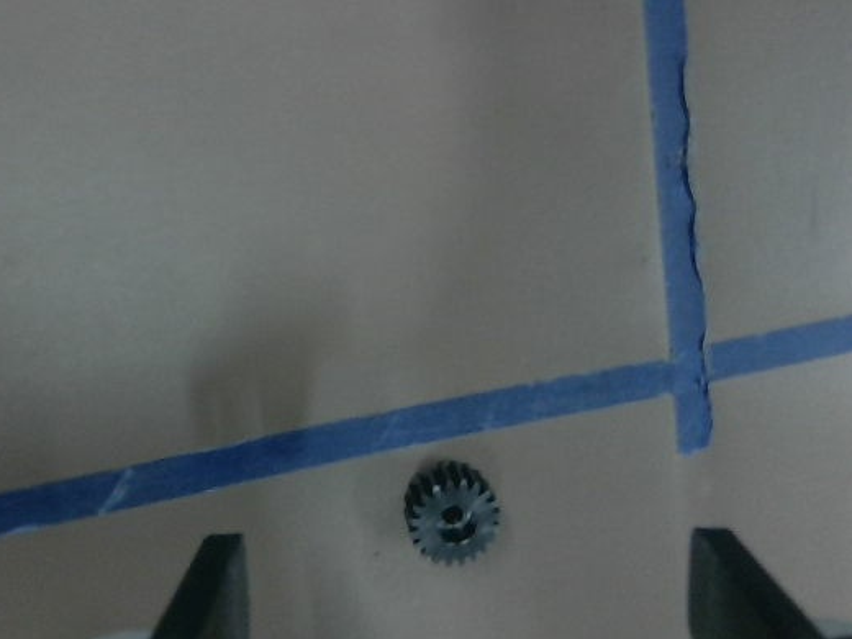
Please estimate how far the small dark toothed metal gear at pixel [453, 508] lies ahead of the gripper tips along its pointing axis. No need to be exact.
1 inch forward.

